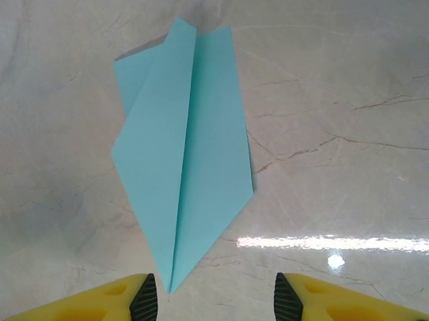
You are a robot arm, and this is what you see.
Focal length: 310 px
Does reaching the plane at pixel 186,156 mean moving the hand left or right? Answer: Left
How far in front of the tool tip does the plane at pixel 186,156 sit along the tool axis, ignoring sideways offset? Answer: 13.1 centimetres
